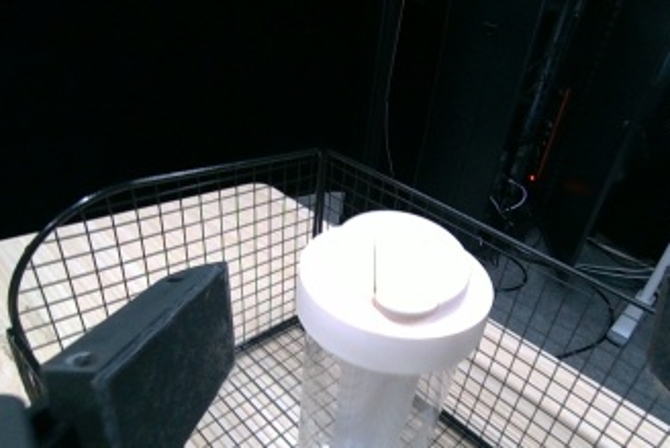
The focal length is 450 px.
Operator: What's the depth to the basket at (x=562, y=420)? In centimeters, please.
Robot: approximately 36.3 centimeters
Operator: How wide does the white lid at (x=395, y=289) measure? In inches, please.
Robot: approximately 3.1 inches
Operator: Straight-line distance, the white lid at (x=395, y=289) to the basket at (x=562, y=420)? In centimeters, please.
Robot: approximately 27.3 centimeters
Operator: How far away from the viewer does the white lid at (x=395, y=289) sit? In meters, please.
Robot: approximately 0.164 meters
